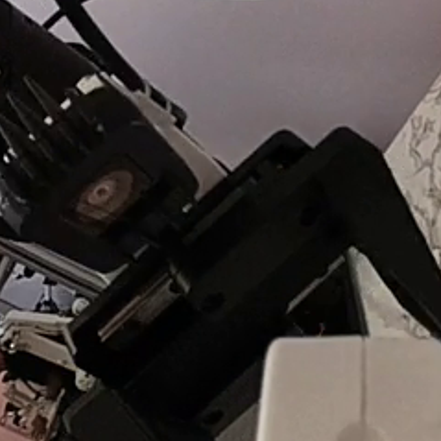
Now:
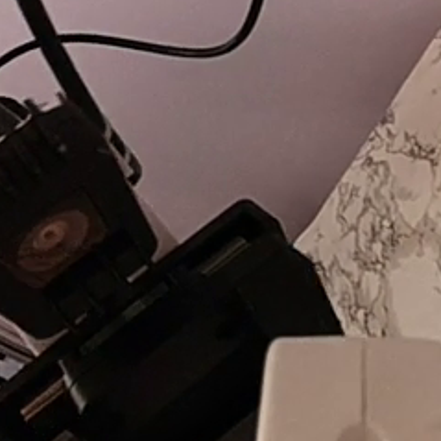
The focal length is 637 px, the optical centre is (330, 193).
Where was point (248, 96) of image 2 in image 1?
[318, 24]
